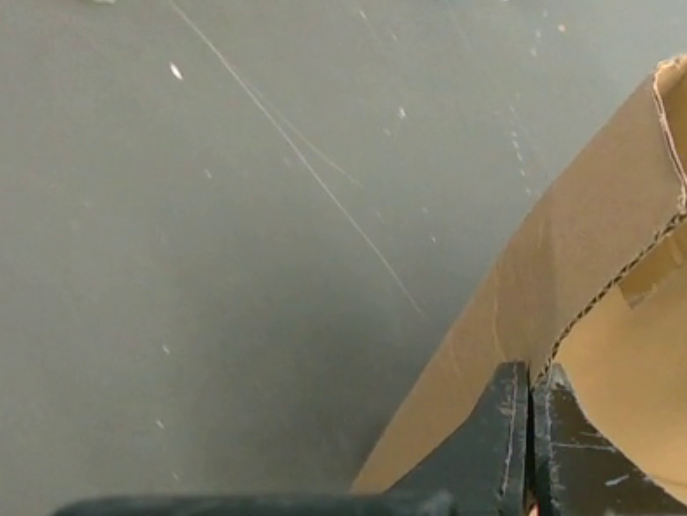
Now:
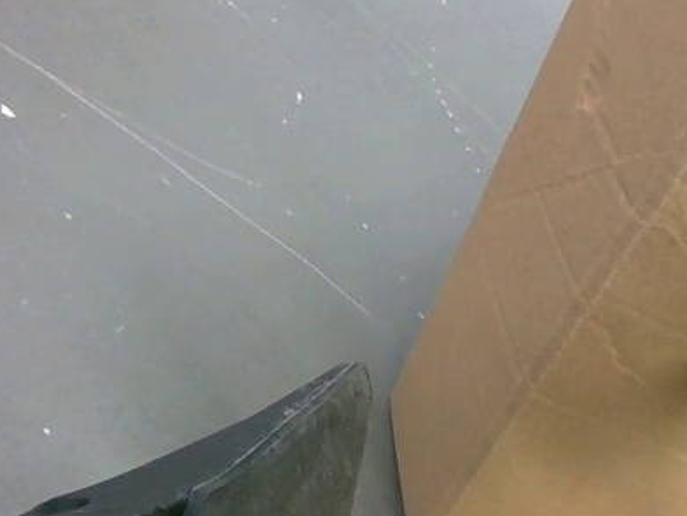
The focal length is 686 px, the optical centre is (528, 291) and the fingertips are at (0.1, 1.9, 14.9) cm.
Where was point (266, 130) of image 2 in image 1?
[371, 137]
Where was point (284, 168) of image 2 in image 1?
[379, 174]
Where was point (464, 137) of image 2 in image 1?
[526, 179]
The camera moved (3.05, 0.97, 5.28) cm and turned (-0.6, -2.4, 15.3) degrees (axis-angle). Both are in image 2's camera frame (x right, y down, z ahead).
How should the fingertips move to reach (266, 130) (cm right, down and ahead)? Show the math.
In image 1: (371, 137)
Lens distortion: small
With the camera's turn undone = (371, 137) rotated by (0.6, 2.4, -15.3) degrees = (365, 174)
Shift in x = 365 − 266 = 99 px
Pixels from centre = 365 − 528 = -163 px
Depth = (focal length × move right − pixels from centre × move ahead) ÷ shift = (686 × 3.05 − (-163) × 5.28) ÷ 99 = (2092.3 − (-860.64)) ÷ 99 = 2952.94 ÷ 99 = 29.8 cm
Right of the camera ≈ -11.5 cm
Down from the camera ≈ -7.1 cm
Offset = (right, down, depth) − fingertips = (-11.5, -7.1, 29.8) − (0.1, 1.9, 14.9) = (-11.6, -9.0, 14.9) cm
Is that point where the fingertips would close? no
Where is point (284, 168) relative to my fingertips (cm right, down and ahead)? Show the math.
In image 1: (379, 174)
Lens distortion: small
With the camera's turn undone = (379, 174) rotated by (0.6, 2.4, -15.3) degrees = (382, 207)
Shift in x = 382 − 284 = 98 px
Pixels from centre = 382 − 528 = -146 px
Depth = (focal length × move right − pixels from centre × move ahead) ÷ shift = (686 × 3.05 − (-146) × 5.28) ÷ 98 = (2092.3 − (-770.88)) ÷ 98 = 2863.18 ÷ 98 = 29.2 cm
Right of the camera = (x − centre x) × depth ÷ focal length = (284 − 528) × 29.2 ÷ 686 = -10.4 cm
Down from the camera = (y − centre y) × depth ÷ focal length = (168 − 291) × 29.2 ÷ 686 = -5.2 cm
Offset = (right, down, depth) − fingertips = (-10.4, -5.2, 29.2) − (0.1, 1.9, 14.9) = (-10.5, -7.1, 14.3) cm
Is that point where the fingertips would close? no
